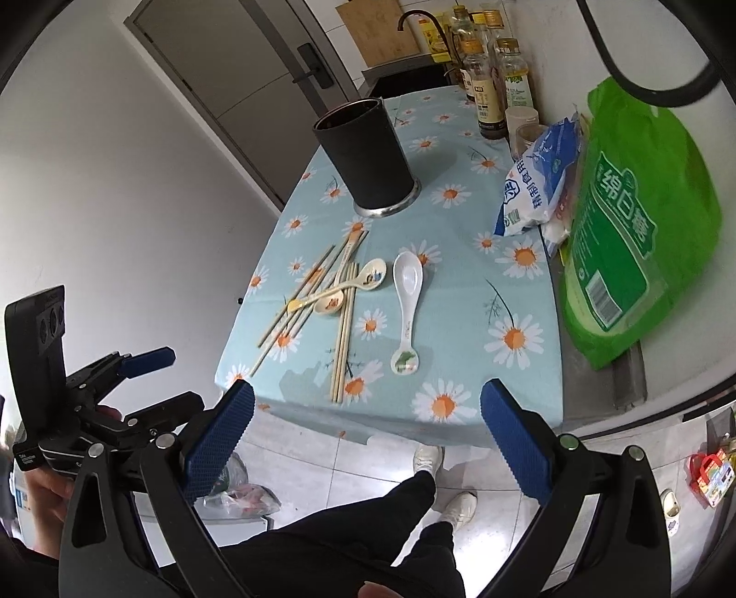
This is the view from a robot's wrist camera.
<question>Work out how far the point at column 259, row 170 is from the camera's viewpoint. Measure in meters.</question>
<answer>Approximately 1.645 meters.</answer>
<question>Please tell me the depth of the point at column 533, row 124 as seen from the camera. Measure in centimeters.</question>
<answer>Maybe 28.5 centimeters.</answer>
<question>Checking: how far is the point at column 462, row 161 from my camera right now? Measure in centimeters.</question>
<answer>Looks like 42.4 centimeters.</answer>
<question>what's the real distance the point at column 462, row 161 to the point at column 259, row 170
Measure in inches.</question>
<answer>About 64.6 inches, straight-line.</answer>
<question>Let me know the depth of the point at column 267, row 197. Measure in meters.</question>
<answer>Its depth is about 1.853 meters.</answer>
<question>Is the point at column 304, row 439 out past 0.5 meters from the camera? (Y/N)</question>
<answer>Y.</answer>
